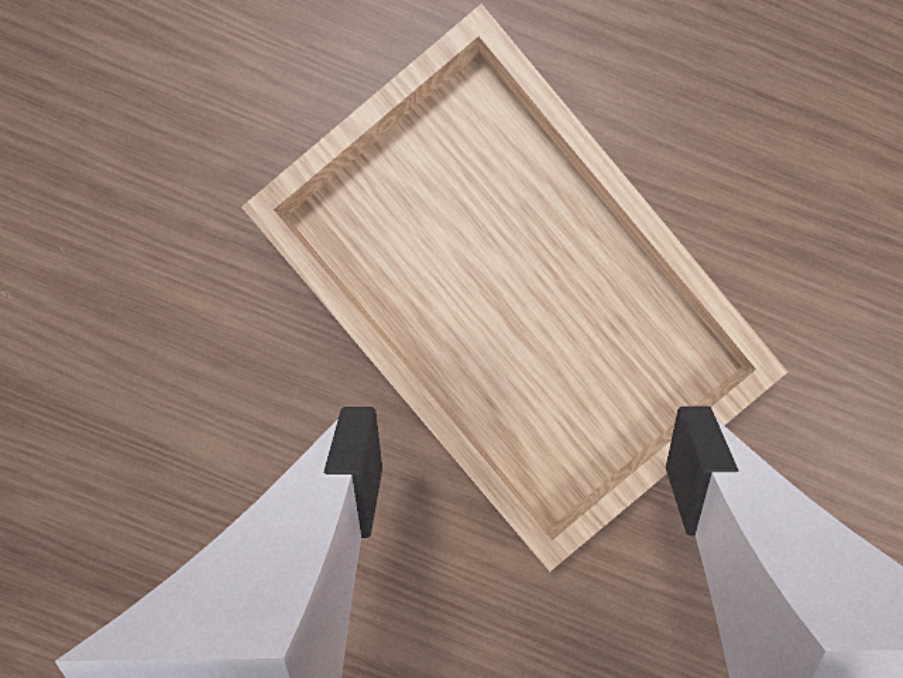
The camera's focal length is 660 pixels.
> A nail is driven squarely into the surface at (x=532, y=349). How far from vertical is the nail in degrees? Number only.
0
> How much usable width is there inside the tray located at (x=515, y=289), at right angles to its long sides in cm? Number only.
8
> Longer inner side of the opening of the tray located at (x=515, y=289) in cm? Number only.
13
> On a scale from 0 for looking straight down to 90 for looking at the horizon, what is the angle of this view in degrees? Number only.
4
